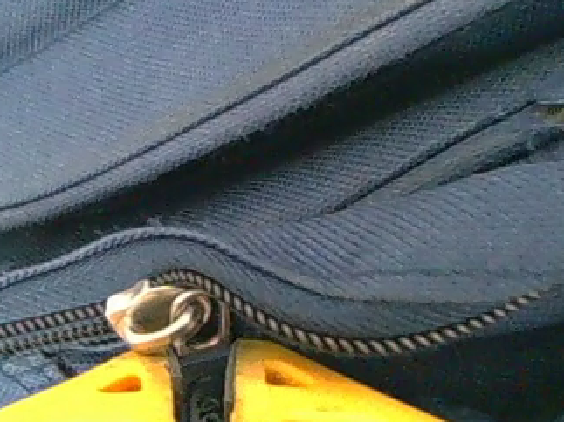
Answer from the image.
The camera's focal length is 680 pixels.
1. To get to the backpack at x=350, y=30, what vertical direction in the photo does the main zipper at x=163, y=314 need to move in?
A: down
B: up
B
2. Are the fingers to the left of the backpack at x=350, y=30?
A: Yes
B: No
A
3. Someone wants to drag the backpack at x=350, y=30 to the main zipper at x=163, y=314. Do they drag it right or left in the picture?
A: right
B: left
B
